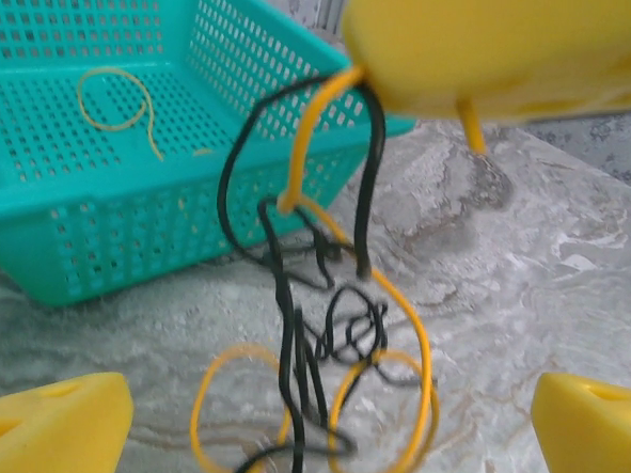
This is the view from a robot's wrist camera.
**How far apart, point to point, are the desk located at (554, 261) and pixel (610, 286)? Answer in a sentence.**
The desk located at (554, 261) and pixel (610, 286) sit about 1.9 inches from each other.

**How far apart, point to point, are pixel (573, 341) and pixel (592, 190)? Answer in a sentence.**
Pixel (573, 341) and pixel (592, 190) sit about 10.2 inches from each other.

**How far apart, point to point, are pixel (73, 363) and pixel (524, 451)? Answer in a sentence.**
Pixel (73, 363) and pixel (524, 451) sit about 9.6 inches from each other.

**How far apart, point to point, are pixel (330, 147) and pixel (152, 8)? Answer in a sentence.**
Pixel (330, 147) and pixel (152, 8) sit about 13.3 inches from each other.

**I want to know how far the desk located at (554, 261) is from the camera. Answer in a sentence.**
The desk located at (554, 261) is at a depth of 14.1 inches.

**Work out how far pixel (73, 363) is from the camera's viewpoint. Answer in a sentence.**
Pixel (73, 363) is at a depth of 8.3 inches.

**I wonder if pixel (330, 147) is further away from the camera than pixel (610, 286).**
No.

**Depth to pixel (524, 451), please. Answer in a sentence.**
The distance from the camera to pixel (524, 451) comes out to 8.9 inches.

